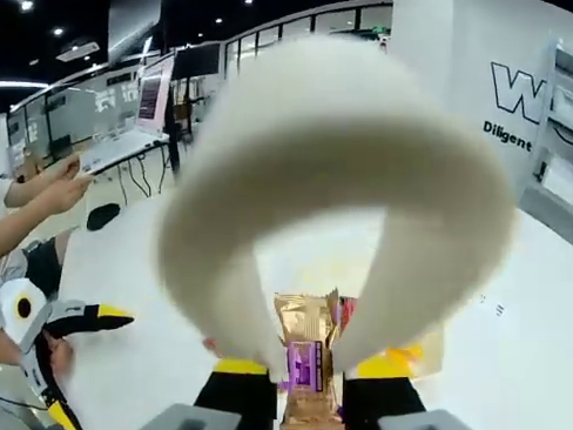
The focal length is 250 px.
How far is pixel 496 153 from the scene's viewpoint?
1.680m

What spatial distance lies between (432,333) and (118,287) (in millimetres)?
454

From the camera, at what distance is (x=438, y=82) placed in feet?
5.678

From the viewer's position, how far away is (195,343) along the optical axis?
25.4 cm

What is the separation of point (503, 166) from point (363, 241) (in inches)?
91.23

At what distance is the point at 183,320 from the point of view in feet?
0.924

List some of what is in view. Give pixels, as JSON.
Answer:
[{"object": "laptop", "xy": [152, 102]}]

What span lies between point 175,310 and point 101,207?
0.393 meters

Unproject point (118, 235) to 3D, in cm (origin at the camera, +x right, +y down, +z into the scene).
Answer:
(-36.2, 3.4, 44.1)

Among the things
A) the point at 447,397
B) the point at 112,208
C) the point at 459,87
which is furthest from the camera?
the point at 459,87

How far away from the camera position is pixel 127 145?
599 millimetres

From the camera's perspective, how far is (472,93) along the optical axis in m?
1.668

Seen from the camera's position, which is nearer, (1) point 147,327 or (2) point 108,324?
(2) point 108,324

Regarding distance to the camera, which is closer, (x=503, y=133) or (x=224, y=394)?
(x=224, y=394)

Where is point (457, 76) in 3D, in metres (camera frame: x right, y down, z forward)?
(1.551, -1.363, 1.658)

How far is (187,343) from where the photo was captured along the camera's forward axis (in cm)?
25.2

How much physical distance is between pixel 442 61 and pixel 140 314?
101.73 inches

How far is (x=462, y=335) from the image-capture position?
243 millimetres
